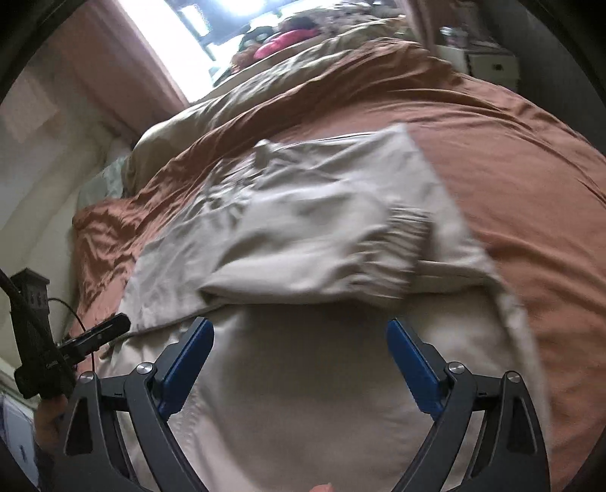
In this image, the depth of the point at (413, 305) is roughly twenty-two centimetres.
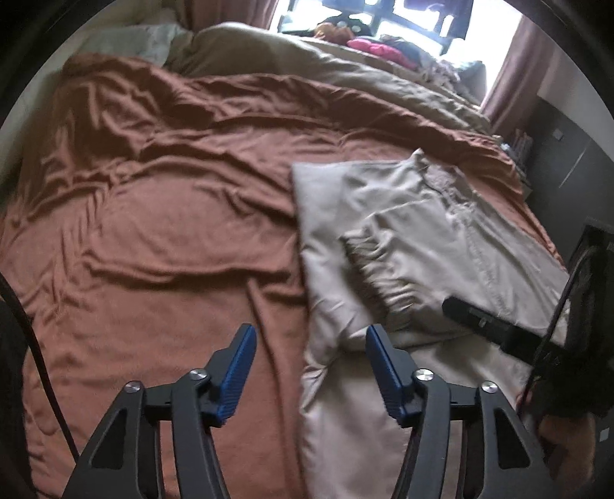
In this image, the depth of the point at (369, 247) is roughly twenty-six centimetres.
